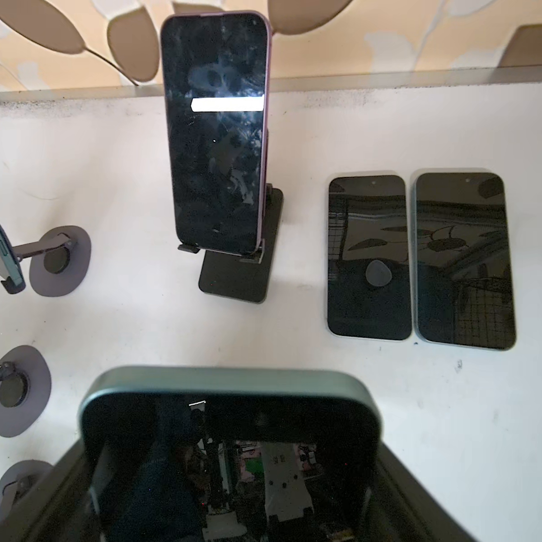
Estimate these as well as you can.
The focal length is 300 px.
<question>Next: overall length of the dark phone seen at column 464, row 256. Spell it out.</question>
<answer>one hundred forty-five millimetres</answer>
